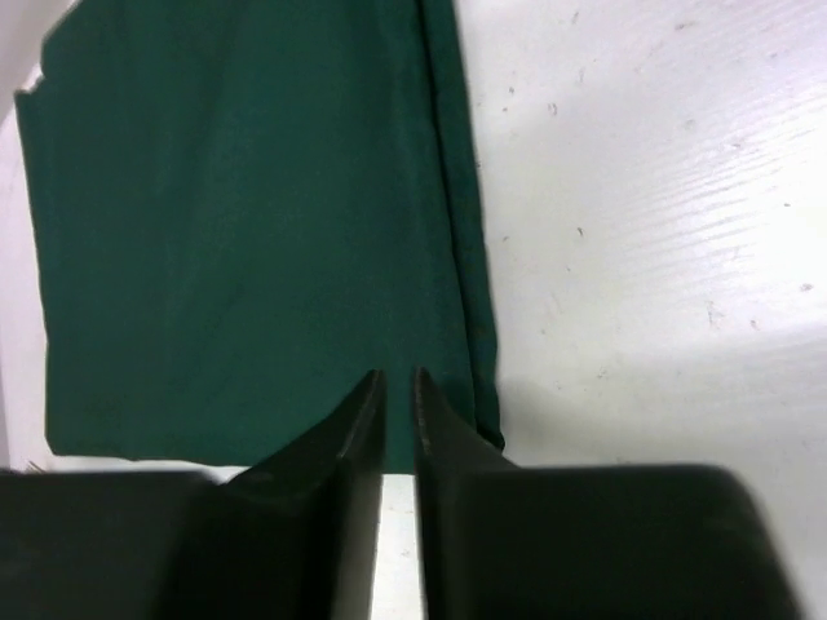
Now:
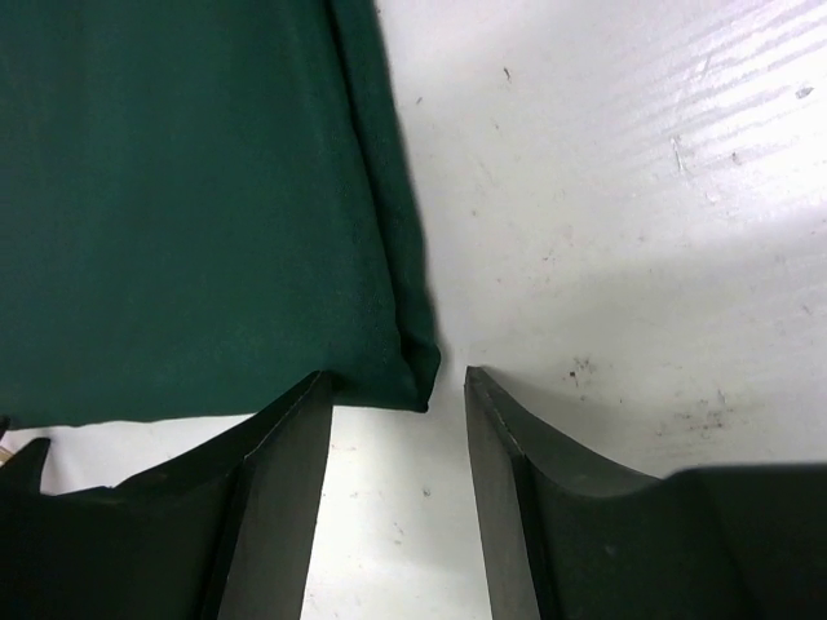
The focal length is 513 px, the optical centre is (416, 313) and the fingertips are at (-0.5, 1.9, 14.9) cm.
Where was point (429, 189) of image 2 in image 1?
[507, 307]
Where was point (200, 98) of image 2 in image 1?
[314, 203]
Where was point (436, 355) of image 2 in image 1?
[501, 440]
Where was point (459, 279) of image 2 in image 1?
[525, 381]
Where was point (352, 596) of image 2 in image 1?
out of view
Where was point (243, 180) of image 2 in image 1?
[342, 273]
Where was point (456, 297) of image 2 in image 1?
[522, 395]
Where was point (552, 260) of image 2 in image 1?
[605, 378]
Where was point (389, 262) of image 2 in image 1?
[471, 362]
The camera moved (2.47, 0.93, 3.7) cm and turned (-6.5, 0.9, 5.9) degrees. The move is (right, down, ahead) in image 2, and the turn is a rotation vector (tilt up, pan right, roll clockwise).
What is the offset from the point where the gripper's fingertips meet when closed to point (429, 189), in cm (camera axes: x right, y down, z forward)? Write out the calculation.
Same point in image 1: (507, 307)
Lens distortion: small
With the camera's turn undone = (507, 307) rotated by (6.5, -0.9, -5.9) degrees = (495, 240)
Disparity in x = 495 - 429 = 66 px
Pixels from centre = 495 - 416 = 79 px
Depth = (focal length × move right - pixels from centre × move ahead) / disparity = (513 × 2.47 - 79 × 3.7) / 66 = (1267.11 - 292.3) / 66 = 974.81 / 66 = 14.8 cm
Right of the camera = (x - centre x) × depth / focal length = (429 - 416) × 14.8 / 513 = 0.4 cm
Down from the camera = (y - centre y) × depth / focal length = (189 - 313) × 14.8 / 513 = -3.6 cm
From the fingertips = (right, down, depth) - fingertips = (0.4, -3.6, 14.8) - (-0.5, 1.9, 14.9) = (0.9, -5.5, -0.1) cm
If I closed now, would that point be between the fingertips? no
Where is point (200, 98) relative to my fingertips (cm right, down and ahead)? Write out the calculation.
Same point in image 1: (314, 203)
Lens distortion: small
With the camera's turn undone = (314, 203) rotated by (6.5, -0.9, -5.9) degrees = (288, 152)
Disparity in x = 288 - 200 = 88 px
Pixels from centre = 288 - 416 = -128 px
Depth = (focal length × move right - pixels from centre × move ahead) / disparity = (513 × 2.47 - (-128) × 3.7) / 88 = (1267.11 - (-473.6)) / 88 = 1740.71 / 88 = 19.8 cm
Right of the camera = (x - centre x) × depth / focal length = (200 - 416) × 19.8 / 513 = -8.3 cm
Down from the camera = (y - centre y) × depth / focal length = (98 - 313) × 19.8 / 513 = -8.3 cm
From the fingertips = (right, down, depth) - fingertips = (-8.3, -8.3, 19.8) - (-0.5, 1.9, 14.9) = (-7.8, -10.2, 4.9) cm
If I closed now, would that point be between the fingertips? no
